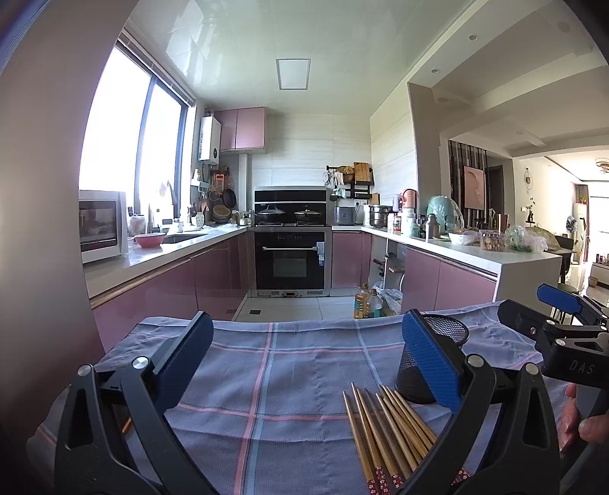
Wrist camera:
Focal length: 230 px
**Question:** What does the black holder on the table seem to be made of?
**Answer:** The black holder seems to be made of metal mesh.

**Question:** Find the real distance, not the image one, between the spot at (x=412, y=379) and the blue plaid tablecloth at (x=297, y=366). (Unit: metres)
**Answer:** Approx. 0.174 metres.

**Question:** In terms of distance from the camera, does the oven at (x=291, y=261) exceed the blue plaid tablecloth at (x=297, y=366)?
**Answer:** Yes.

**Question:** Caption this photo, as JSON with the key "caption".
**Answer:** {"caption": "A bright kitchen with purple cabinets, seen from behind a cloth-covered table"}

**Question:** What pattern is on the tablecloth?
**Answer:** It has a plaid pattern with pink and light blue lines.

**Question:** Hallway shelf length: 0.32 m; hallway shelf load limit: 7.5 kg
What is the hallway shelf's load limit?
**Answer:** The hallway shelf's load limit is 7.5 kg.

